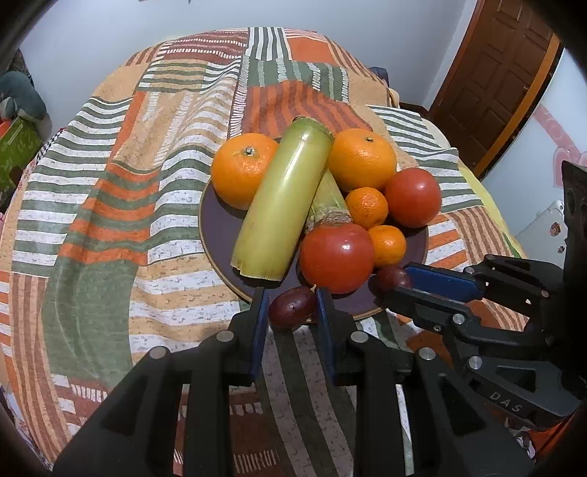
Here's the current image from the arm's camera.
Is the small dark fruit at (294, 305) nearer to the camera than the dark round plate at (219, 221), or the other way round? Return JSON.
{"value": "small dark fruit"}
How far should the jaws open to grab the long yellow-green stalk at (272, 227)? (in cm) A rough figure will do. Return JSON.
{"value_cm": 3}
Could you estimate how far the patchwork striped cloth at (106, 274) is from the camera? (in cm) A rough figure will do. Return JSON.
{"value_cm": 13}
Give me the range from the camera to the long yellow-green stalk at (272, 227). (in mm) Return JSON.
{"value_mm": 128}
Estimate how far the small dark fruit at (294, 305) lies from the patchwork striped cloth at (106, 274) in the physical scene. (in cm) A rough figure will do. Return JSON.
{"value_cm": 15}
